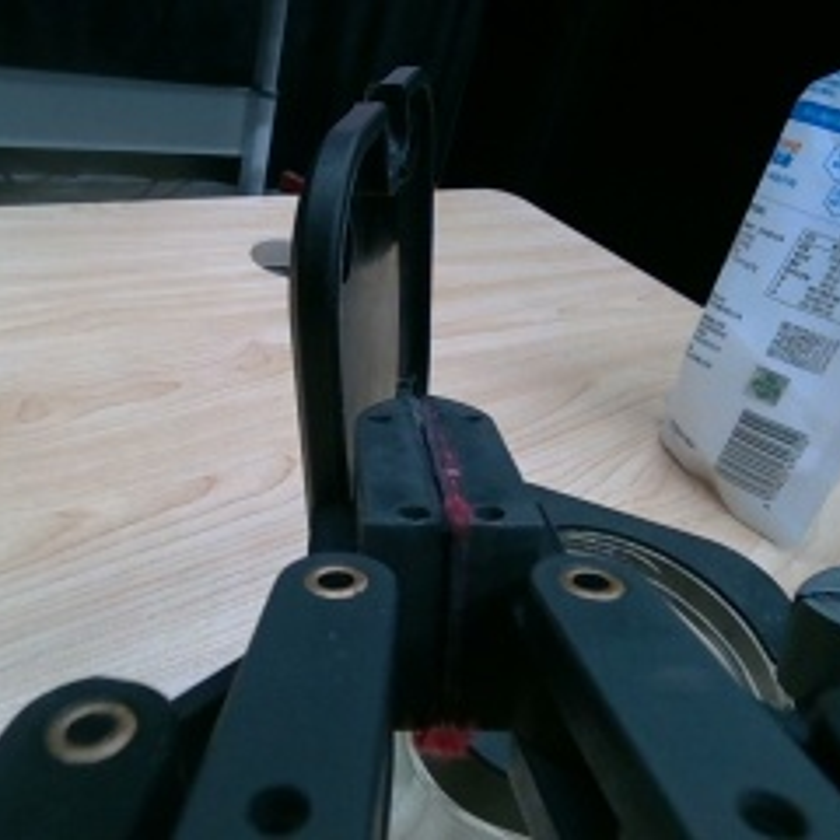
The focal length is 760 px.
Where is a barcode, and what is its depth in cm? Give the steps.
Position in the image: (761, 446)
Edges: (743, 485), (777, 423)
Size in the image = sqrt((777 - 743)^2 + (485 - 423)^2) = 71 px
Real size: about 2.8 cm
Depth = focal length * real size / size in the image = 760 * 2.8 / 71 = 30.0 cm
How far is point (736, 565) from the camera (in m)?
0.162
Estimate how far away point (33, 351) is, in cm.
31.0
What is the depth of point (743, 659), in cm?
15.0
